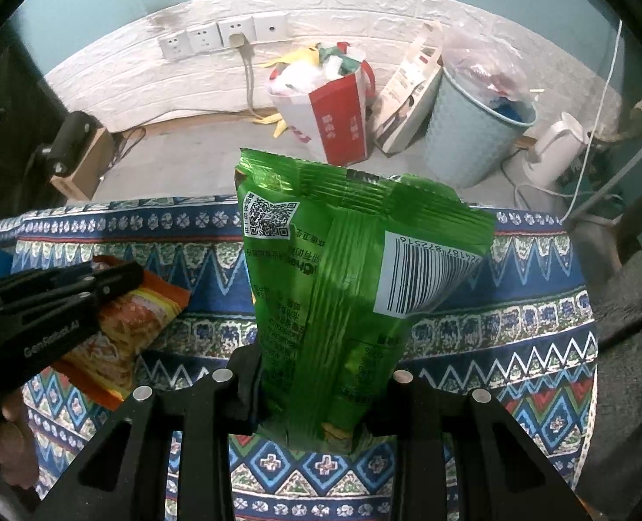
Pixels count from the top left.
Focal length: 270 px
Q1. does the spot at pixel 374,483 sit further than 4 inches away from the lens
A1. yes

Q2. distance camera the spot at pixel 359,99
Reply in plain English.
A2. Looks like 18.3 inches.

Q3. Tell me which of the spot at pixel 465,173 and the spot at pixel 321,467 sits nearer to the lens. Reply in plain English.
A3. The spot at pixel 321,467, by the look of it.

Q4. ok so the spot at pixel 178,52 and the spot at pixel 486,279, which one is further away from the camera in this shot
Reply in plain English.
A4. Probably the spot at pixel 178,52.

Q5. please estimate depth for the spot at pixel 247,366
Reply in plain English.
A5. That's 3.3 inches.

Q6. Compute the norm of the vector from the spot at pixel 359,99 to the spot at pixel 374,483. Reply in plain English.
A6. They're about 22.7 inches apart.

